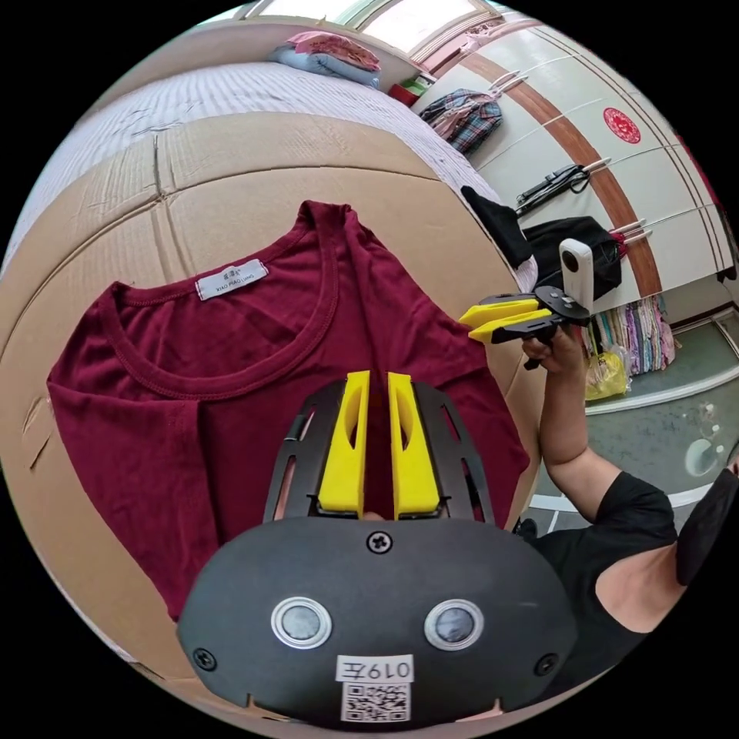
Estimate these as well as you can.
Looking at this photo, what's the depth of the surface at (332, 335) in cm? Just the number.
21.8
Can you see whether the surface at (508, 516) or the surface at (211, 260) is farther from the camera?
surface at (508, 516)
Does the camera see the surface at (449, 235) from a shorter distance than the surface at (429, 255)? Write 1 for yes and 0 for no.
0
In this picture, how far from the camera is the surface at (413, 245) in cm? Just the number.
33.4
